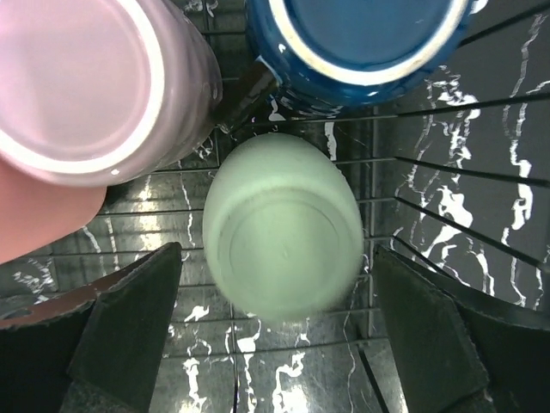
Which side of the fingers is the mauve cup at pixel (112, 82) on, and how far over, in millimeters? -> 55 mm to the left.
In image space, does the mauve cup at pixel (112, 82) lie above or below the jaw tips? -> Above.
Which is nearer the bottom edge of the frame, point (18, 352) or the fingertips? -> Point (18, 352).
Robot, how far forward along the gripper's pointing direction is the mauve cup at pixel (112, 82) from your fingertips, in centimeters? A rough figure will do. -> 3 cm.
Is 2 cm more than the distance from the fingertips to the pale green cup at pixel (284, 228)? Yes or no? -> No.
